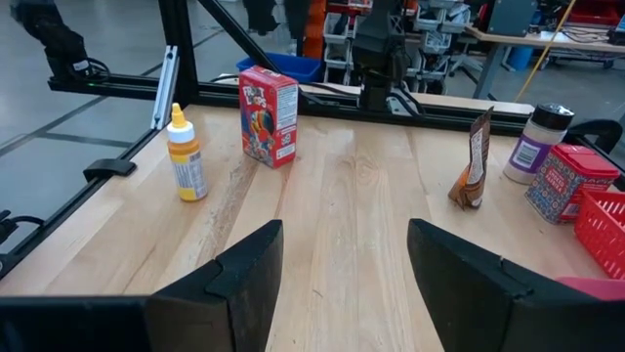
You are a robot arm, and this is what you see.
Suppose the brown pouch and the orange-yellow squeeze bottle at (x=183, y=145) swapped spots. In the image, which side of the orange-yellow squeeze bottle at (x=183, y=145) would the brown pouch then be on: right or left? Left.
If you cut the photo vertically between the orange-yellow squeeze bottle at (x=183, y=145) and the brown pouch, would the brown pouch be on the right-hand piece? Yes.
